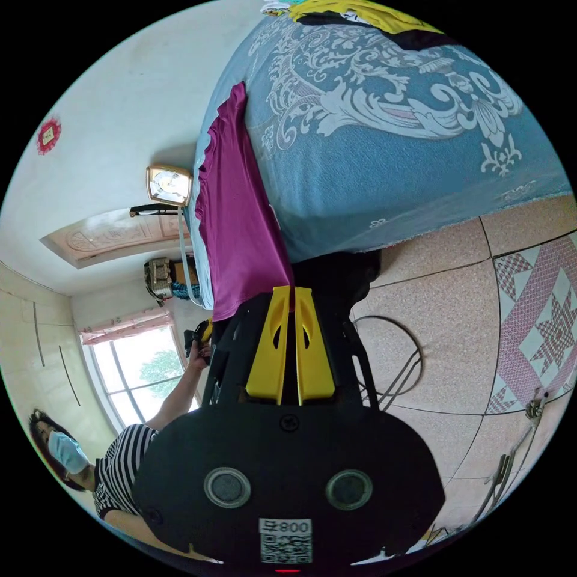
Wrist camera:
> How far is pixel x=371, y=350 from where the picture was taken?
approx. 811 mm
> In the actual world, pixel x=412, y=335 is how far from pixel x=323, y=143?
approx. 780 mm
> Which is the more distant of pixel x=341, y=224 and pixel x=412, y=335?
pixel x=412, y=335
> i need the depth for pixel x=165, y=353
approx. 2988 mm
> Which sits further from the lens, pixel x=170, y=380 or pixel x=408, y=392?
pixel x=170, y=380
